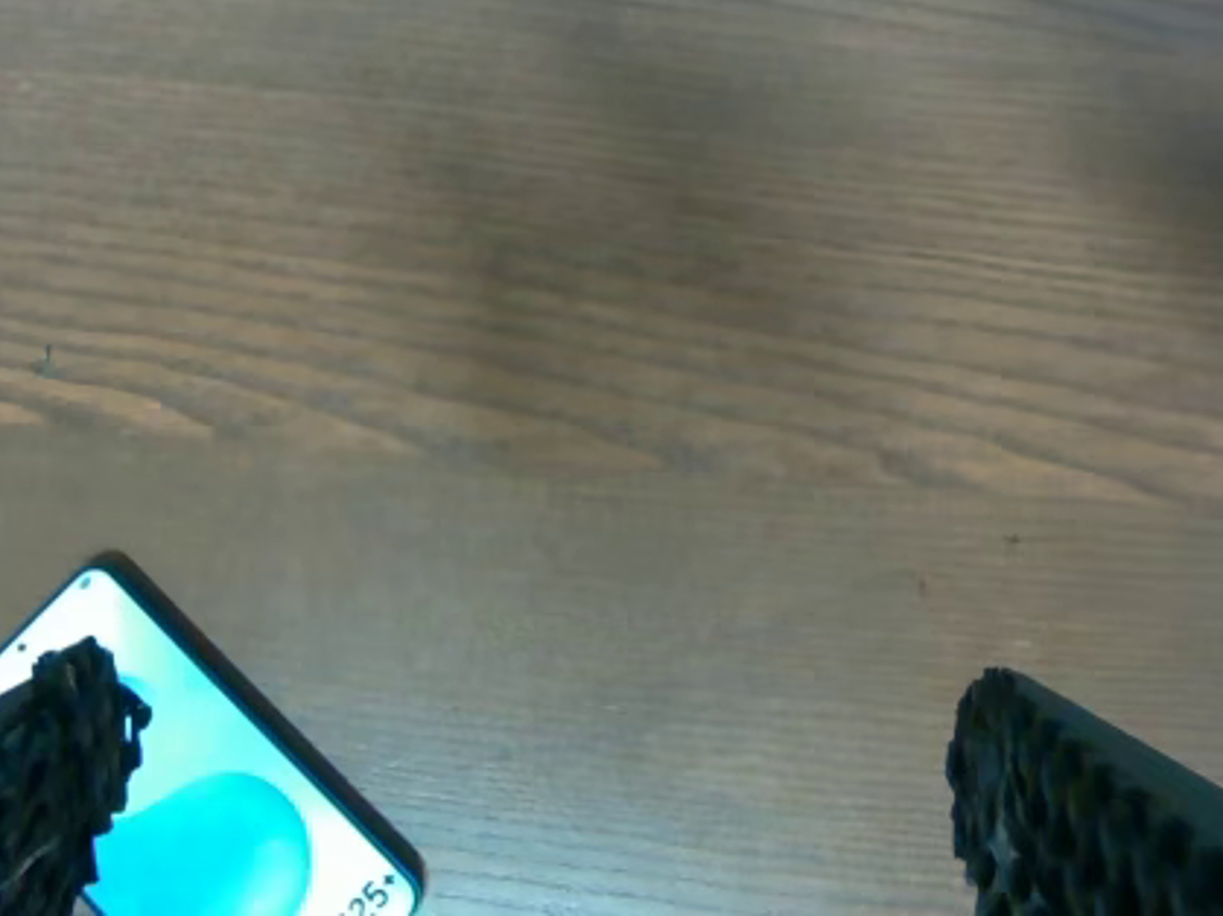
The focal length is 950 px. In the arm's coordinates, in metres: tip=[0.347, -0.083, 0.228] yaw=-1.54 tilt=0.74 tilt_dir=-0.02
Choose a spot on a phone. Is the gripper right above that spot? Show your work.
Phone: at (252, 838)
Going straight down, the gripper lands at: (508, 682)
Gap right in the picture ≈ -0.081 m
Gap up in the picture ≈ -0.049 m
Picture right, in the arm's axes = (cos(yaw), sin(yaw)) = (cos(-1.54), sin(-1.54)) = (0.031, -1.000)
Picture up, in the arm's axes = (-sin(yaw), cos(yaw)) = (1.000, 0.031)
Move = gap right × picture right + gap up × picture up = -0.081 × (0.031, -1.000) + (-0.049) × (1.000, 0.031) = (-0.052, 0.079) m
Goal = tip + move = (0.347, -0.083) + (-0.052, 0.079) = (0.295, -0.004) m
Length of the move = √((-0.052)² + 0.079²) = 0.095 m
Lined up (within 0.02 m)? 0.095 ≥ 0.02, so no
